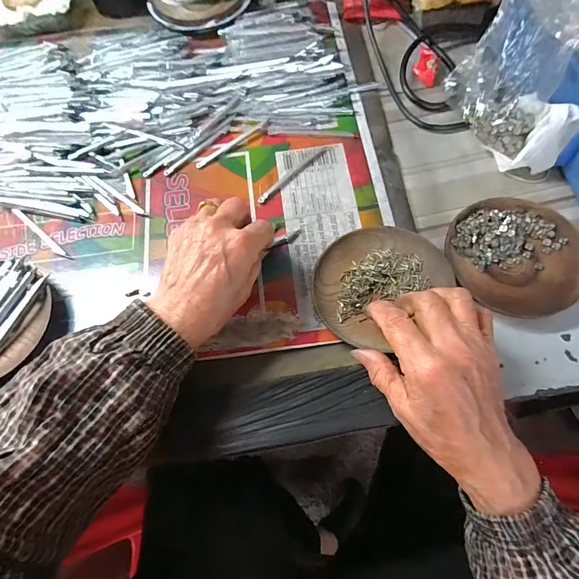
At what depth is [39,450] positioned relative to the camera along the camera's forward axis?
0.655 feet

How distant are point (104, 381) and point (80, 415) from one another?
1.00 inches

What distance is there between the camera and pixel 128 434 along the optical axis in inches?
8.98

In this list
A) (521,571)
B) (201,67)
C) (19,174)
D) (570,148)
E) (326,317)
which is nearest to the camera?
(521,571)

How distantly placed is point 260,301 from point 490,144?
0.925 ft

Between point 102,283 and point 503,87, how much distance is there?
418 mm

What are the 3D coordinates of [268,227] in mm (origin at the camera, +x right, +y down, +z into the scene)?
(-16, -46, 293)

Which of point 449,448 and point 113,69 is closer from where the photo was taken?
point 449,448

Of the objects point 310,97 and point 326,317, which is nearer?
point 326,317

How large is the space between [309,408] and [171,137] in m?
0.322

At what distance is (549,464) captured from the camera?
661mm

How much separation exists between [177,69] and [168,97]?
39 millimetres

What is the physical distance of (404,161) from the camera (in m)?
0.387

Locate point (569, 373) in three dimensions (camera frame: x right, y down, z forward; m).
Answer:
(0.223, 0.069, 0.278)

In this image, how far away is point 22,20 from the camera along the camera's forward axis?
485 mm

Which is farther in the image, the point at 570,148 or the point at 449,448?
the point at 570,148

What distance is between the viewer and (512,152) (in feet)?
1.232

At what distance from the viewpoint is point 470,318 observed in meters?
0.237

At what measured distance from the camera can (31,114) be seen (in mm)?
412

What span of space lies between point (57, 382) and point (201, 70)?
0.369 m

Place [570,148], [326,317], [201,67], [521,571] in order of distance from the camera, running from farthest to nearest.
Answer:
[201,67], [570,148], [326,317], [521,571]

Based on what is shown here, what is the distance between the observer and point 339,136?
16.01 inches

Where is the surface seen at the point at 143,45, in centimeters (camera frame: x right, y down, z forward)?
(-16.7, -27.7, 45.8)
